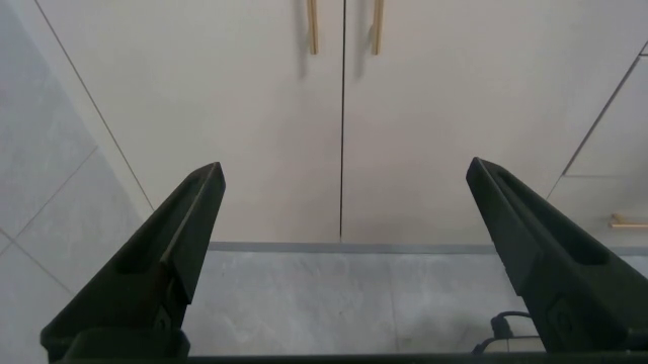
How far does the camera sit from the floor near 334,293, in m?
~0.757 metres
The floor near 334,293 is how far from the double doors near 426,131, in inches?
~17.0 inches
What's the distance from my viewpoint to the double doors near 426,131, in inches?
~20.5 inches
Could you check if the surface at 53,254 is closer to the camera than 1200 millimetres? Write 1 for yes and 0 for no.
1
